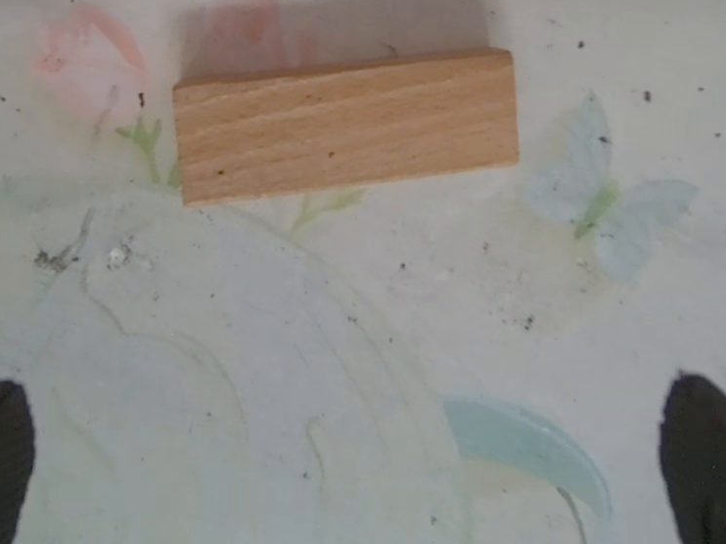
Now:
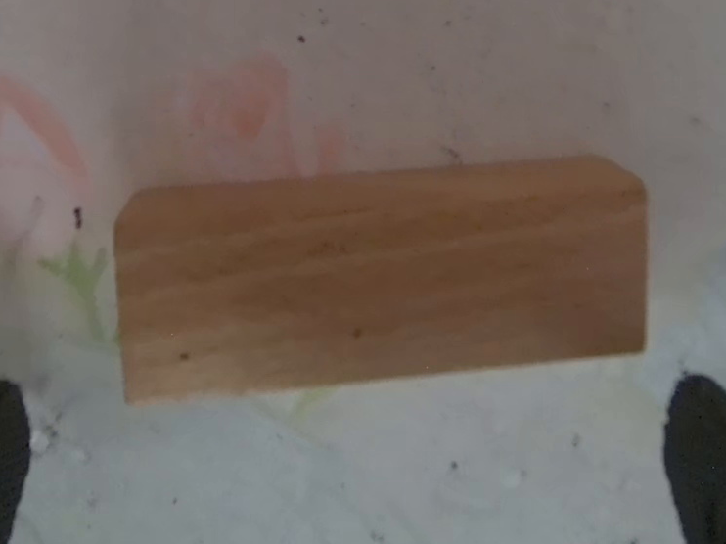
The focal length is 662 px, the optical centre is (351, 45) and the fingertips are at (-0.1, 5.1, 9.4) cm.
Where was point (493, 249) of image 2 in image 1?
[416, 97]
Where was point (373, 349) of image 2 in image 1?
[342, 165]
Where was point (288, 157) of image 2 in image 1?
[280, 54]
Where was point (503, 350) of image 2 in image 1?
[426, 164]
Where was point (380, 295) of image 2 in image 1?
[344, 129]
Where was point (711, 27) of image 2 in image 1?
out of view
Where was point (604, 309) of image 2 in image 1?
[490, 135]
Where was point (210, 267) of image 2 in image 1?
[235, 113]
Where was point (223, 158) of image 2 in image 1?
[237, 56]
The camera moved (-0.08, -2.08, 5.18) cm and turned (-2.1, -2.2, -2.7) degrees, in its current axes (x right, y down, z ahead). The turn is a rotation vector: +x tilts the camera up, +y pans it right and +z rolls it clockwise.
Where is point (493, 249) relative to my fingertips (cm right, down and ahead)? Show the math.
Same point in image 1: (416, 97)
Lens distortion: small
Corrected for the turn = (416, 97) rotated by (2.1, 2.2, 2.7) degrees = (440, 76)
Shift in y = 76 - 249 = -173 px
Pixels from centre = 76 - 45 = 31 px
Depth = (focal length * move down - pixels from centre * move ahead) / shift = (662 * (-2.08) - 31 * 5.18) / (-173) = (-1376.96 - 160.58) / (-173) = -1537.54 / (-173) = 8.9 cm
Right of the camera = (x - centre x) * depth / focal length = (493 - 351) * 8.9 / 662 = 1.9 cm
Down from the camera = (y - centre y) * depth / focal length = (249 - 45) * 8.9 / 662 = 2.7 cm
From the fingertips = (right, down, depth) - fingertips = (1.9, 2.7, 8.9) - (-0.1, 5.1, 9.4) = (2.0, -2.4, -0.5) cm
Between the fingers? no
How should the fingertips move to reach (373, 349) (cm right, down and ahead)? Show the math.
Same point in image 1: (342, 165)
Lens distortion: small
Corrected for the turn = (342, 165) rotated by (2.1, 2.2, 2.7) degrees = (362, 140)
Shift in y = 140 - 349 = -209 px
Pixels from centre = 140 - 45 = 95 px
Depth = (focal length * move down - pixels from centre * move ahead) / shift = (662 * (-2.08) - 95 * 5.18) / (-209) = (-1376.96 - 492.1) / (-209) = -1869.06 / (-209) = 8.9 cm
Right of the camera ≈ 0.3 cm
Down from the camera ≈ 3.8 cm
From the fingertips = (right, down, depth) - fingertips = (0.3, 3.8, 8.9) - (-0.1, 5.1, 9.4) = (0.4, -1.3, -0.5) cm
Between the fingers? maybe
